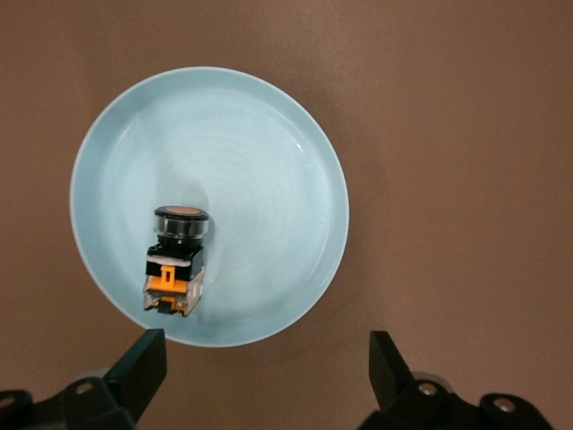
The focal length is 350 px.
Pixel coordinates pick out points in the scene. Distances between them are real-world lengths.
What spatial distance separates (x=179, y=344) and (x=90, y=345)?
71 mm

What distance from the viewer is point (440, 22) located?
220mm

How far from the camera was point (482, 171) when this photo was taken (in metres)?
0.234

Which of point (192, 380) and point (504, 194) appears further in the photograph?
point (192, 380)

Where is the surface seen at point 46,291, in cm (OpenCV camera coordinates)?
(-18.7, 5.6, 26.4)

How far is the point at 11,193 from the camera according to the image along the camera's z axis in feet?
0.828

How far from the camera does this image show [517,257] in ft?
0.795

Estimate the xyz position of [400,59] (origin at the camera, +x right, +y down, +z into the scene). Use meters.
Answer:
(0.072, -0.104, 0.225)

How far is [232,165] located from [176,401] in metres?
0.193

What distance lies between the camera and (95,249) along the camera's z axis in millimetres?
243

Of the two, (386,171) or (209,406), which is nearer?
(386,171)

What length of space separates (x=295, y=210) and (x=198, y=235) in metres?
0.068

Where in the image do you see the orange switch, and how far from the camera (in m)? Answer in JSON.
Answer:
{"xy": [176, 260], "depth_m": 0.216}

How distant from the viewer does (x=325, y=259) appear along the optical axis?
0.239 metres

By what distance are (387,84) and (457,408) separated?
0.631 ft

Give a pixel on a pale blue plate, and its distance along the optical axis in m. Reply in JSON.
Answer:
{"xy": [255, 157], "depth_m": 0.237}

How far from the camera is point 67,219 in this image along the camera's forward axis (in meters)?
0.254

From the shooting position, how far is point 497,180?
0.234m

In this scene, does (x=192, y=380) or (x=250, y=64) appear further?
(x=192, y=380)
